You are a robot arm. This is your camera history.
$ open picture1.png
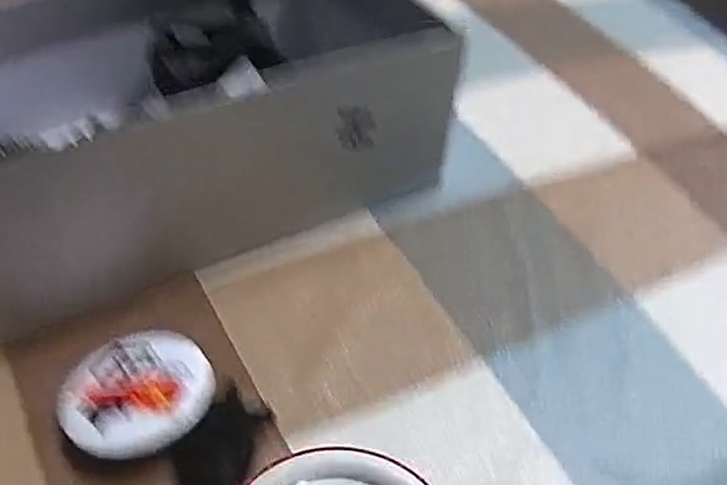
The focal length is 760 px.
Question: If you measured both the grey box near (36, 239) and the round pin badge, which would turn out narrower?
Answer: The round pin badge.

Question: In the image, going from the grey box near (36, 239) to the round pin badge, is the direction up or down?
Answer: Down.

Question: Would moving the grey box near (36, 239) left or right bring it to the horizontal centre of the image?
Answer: Right.

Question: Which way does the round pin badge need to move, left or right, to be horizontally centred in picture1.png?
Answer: Right.

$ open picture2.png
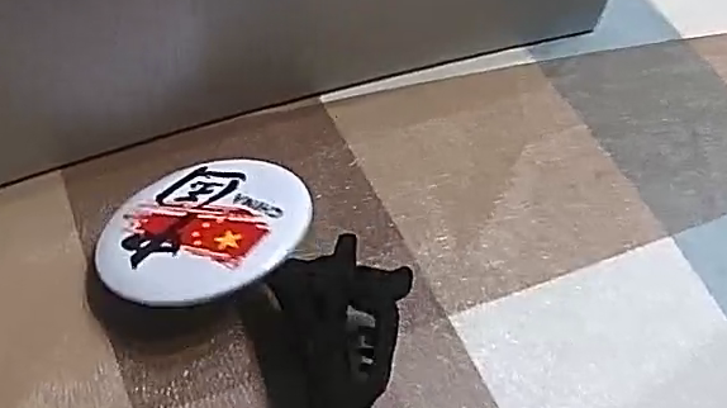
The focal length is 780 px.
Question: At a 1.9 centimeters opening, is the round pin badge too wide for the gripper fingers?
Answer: Yes.

